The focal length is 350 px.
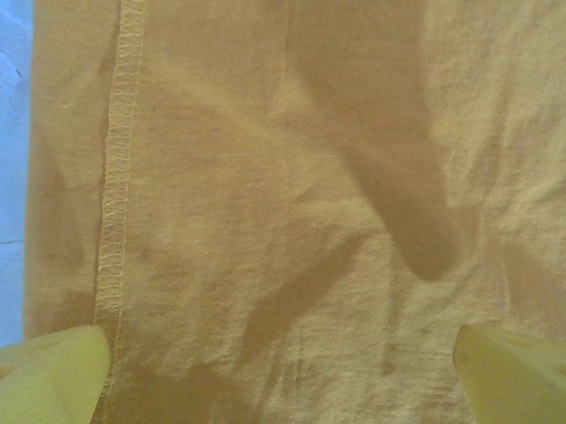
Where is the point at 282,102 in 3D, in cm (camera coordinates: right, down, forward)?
(0.1, -3.5, 10.9)

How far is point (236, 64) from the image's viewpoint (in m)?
0.109

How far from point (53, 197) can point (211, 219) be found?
54 millimetres

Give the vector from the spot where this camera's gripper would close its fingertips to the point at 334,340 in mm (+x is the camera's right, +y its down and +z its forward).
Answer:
(18, 7, 22)

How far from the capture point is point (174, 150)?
112 mm

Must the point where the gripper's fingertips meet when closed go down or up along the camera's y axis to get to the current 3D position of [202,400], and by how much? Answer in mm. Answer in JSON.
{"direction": "down", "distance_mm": 29}

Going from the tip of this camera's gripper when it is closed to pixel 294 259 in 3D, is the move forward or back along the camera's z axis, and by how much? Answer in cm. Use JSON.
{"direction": "forward", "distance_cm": 2.0}

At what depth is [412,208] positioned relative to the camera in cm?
11.0

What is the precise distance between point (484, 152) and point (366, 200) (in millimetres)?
40

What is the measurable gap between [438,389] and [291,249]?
0.068 meters

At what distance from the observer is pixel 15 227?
116 millimetres

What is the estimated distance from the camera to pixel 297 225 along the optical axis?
0.112 m

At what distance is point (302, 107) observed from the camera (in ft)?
0.358

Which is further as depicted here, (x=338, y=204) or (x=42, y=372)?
(x=338, y=204)

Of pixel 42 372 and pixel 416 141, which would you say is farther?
pixel 416 141

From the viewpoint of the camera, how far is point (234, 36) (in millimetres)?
109

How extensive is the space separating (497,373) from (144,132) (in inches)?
4.59

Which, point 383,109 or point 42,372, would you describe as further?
point 383,109

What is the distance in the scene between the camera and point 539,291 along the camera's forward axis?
111 mm

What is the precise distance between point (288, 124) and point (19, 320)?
4.47 inches

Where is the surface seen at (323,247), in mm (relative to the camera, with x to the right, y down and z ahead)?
(15, 11, 112)

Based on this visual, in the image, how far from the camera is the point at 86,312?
117 millimetres

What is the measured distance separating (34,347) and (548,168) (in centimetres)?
15.0

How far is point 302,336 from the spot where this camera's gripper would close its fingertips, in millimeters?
24

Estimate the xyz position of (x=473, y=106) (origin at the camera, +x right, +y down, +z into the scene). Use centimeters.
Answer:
(6.1, -3.3, 10.7)
